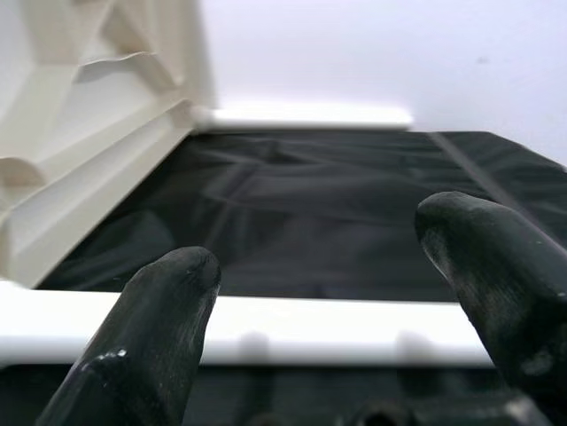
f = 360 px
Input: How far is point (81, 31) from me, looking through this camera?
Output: 26.9 centimeters
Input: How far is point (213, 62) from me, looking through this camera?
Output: 59.8 centimeters
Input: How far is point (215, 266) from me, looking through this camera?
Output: 9.7 centimeters
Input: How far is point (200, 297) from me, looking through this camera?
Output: 8.4 centimeters
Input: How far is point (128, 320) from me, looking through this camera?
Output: 6.5 centimeters
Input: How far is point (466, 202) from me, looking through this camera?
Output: 8.7 centimeters
